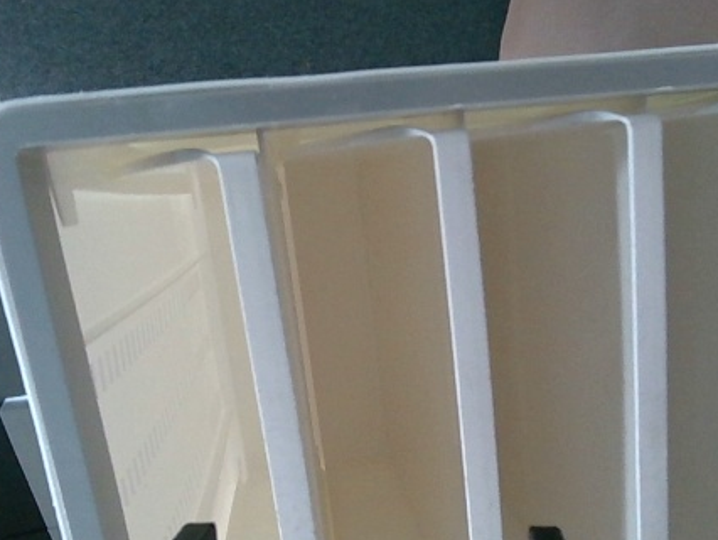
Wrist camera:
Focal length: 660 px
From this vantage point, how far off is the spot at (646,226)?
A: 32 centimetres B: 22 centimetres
B
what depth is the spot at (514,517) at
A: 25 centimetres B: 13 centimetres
A
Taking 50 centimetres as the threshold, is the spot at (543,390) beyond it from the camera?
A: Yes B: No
B
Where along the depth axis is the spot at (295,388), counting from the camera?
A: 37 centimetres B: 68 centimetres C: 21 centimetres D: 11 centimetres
C
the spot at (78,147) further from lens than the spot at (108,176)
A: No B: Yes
A
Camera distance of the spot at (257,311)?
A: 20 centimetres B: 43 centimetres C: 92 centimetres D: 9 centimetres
A
